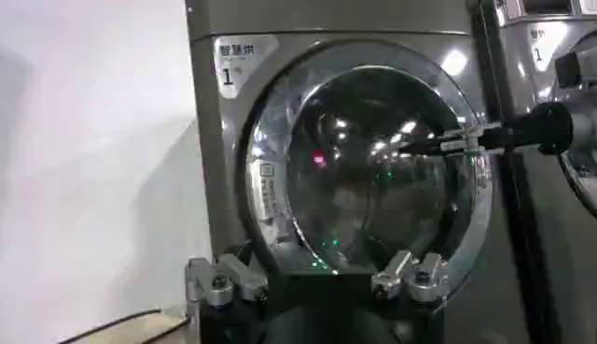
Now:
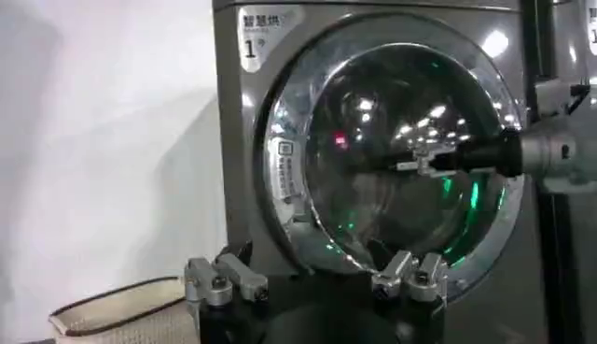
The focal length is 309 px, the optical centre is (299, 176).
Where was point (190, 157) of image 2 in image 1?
[170, 185]
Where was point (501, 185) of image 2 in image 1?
[472, 193]
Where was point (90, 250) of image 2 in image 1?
[65, 289]
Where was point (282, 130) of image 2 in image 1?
[262, 152]
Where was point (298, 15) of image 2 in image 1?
[272, 44]
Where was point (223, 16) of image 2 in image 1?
[200, 47]
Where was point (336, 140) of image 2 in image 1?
[314, 160]
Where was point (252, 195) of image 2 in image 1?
[236, 218]
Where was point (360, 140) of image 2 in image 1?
[338, 158]
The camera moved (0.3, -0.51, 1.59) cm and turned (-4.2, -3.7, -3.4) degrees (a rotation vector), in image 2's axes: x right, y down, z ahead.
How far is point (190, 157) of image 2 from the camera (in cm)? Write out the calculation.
In image 1: (170, 185)
Lens distortion: small
With the camera's turn undone = (170, 185) rotated by (4.2, 3.7, 3.4) degrees = (193, 155)
Parallax in x = 193 - 190 = 3 px, too small to triangulate
Depth by eye ≈ 131.8 cm
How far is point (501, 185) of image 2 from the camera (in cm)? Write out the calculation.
In image 1: (472, 193)
Lens distortion: small
With the camera's turn undone = (472, 193) rotated by (4.2, 3.7, 3.4) degrees = (498, 182)
Parallax in x = 498 - 501 = -3 px, too small to triangulate
Depth by eye ≈ 57.3 cm
